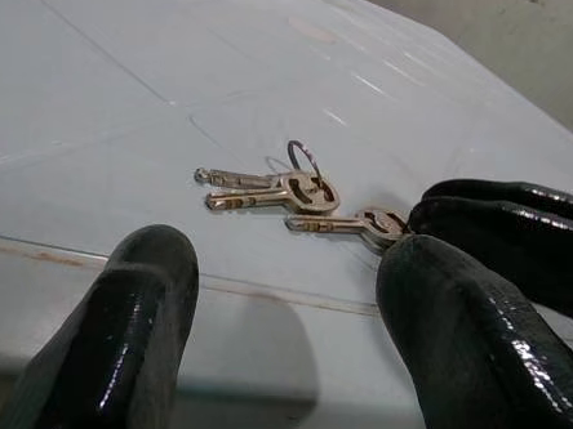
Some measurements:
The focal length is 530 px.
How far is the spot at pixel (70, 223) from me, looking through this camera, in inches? Its depth is about 5.1 inches.
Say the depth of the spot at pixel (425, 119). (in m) Roughly 0.377 metres.
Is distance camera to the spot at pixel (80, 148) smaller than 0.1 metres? No
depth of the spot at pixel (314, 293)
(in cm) 15.2 centimetres from the camera.
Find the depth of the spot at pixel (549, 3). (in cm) I'd say 98.0 centimetres.
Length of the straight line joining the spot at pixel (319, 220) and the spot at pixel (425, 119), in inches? Looks like 8.8 inches.
